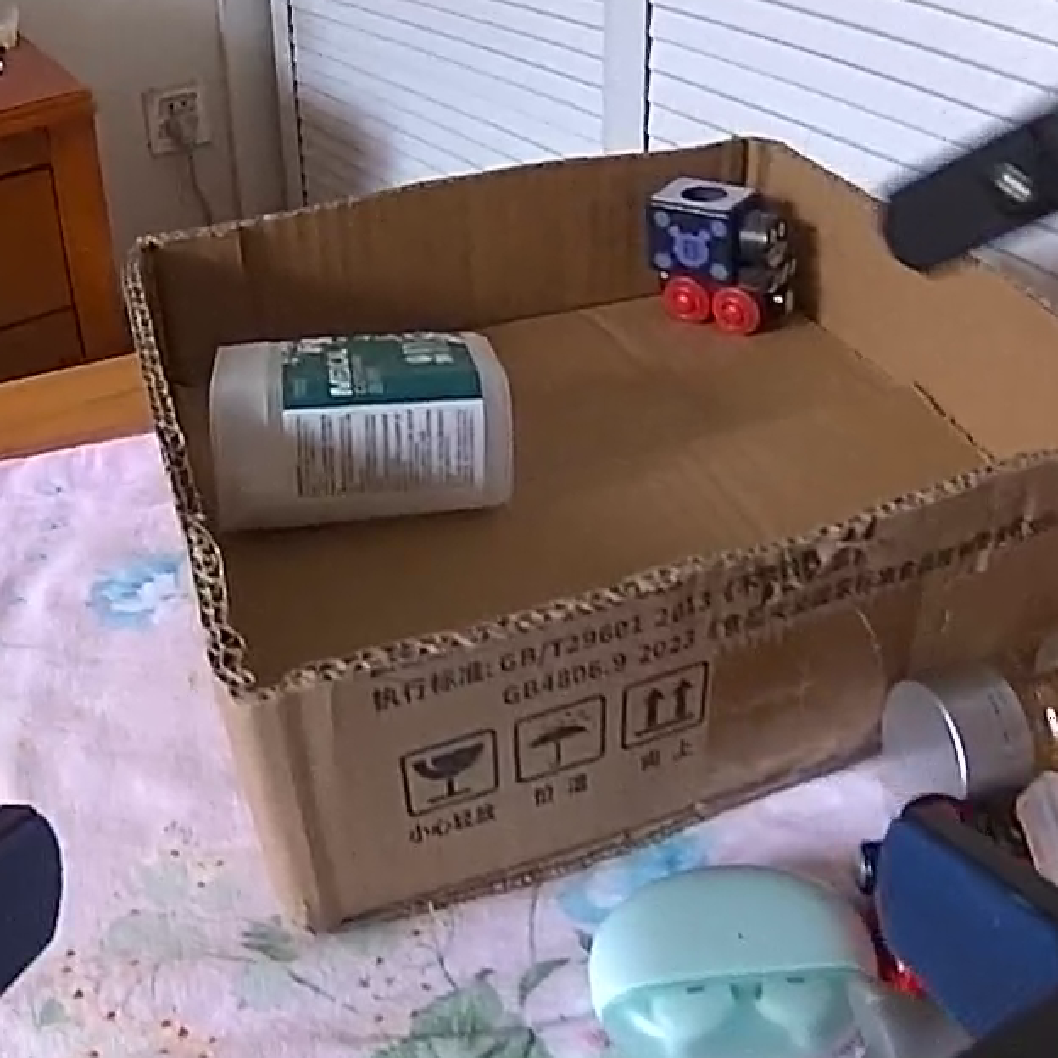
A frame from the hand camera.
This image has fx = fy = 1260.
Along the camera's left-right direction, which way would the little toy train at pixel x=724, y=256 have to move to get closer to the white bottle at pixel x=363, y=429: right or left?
Left.
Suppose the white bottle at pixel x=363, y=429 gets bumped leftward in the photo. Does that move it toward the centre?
No.
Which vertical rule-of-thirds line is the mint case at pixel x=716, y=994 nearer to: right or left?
Right.
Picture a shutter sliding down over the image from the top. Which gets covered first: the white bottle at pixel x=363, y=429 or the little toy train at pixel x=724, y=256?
The little toy train.
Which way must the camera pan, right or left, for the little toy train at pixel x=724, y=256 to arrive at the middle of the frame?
Right.
